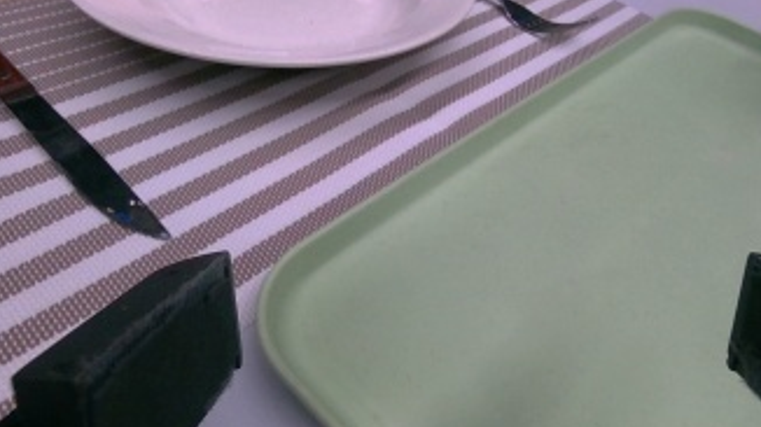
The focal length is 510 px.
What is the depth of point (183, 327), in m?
0.070
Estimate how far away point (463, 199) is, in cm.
21.4
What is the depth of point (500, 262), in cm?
19.4
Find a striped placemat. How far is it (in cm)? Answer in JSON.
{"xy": [250, 150], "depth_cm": 22.0}
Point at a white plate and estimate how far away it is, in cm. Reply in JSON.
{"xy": [264, 10], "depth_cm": 28.4}
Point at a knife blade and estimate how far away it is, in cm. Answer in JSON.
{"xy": [80, 159], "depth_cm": 20.1}
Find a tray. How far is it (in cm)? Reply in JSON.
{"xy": [496, 320], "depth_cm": 17.6}
